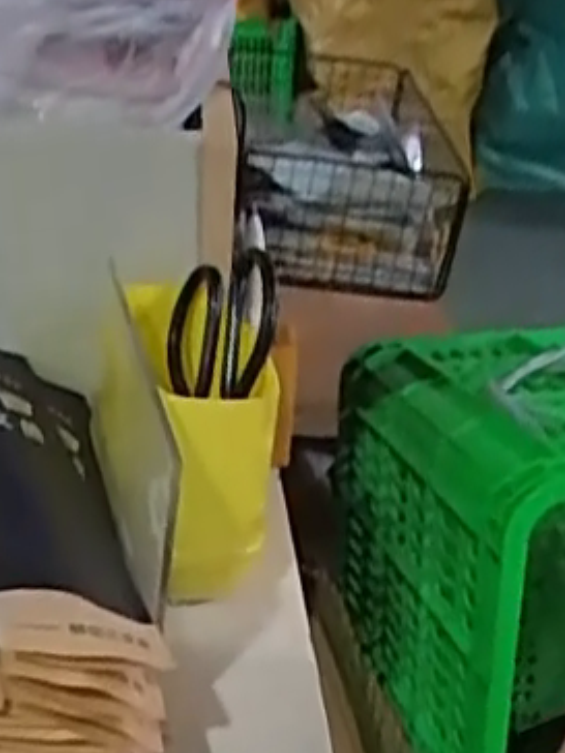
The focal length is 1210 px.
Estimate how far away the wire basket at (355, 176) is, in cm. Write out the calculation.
Opposite edges: (355, 59), (355, 293)
Real size ~ 17.0 cm
Size in pixels = 293 - 59 = 234 px
Distance = focal length * real size / size in pixels = 1210 * 17.0 / 234 = 87.9 cm
